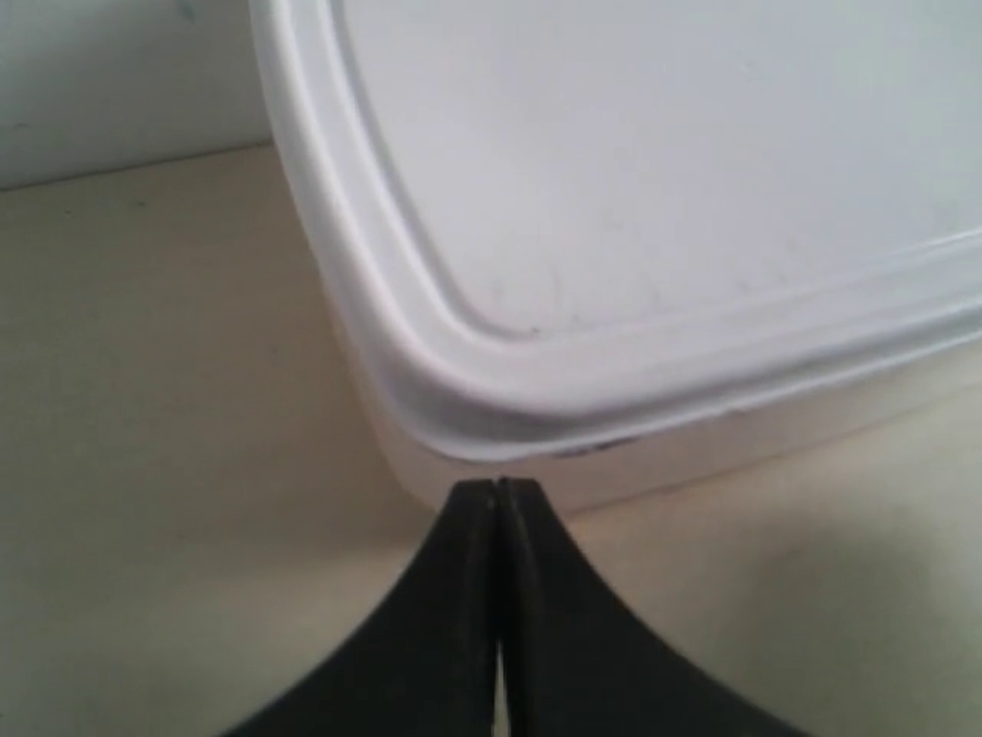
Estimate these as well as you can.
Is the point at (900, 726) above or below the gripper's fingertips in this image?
Below
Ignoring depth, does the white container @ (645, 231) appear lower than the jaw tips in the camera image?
No
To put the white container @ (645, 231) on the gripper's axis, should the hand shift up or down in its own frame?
up
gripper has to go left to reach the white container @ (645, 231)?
No
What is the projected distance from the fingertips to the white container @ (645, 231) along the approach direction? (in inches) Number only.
0.9
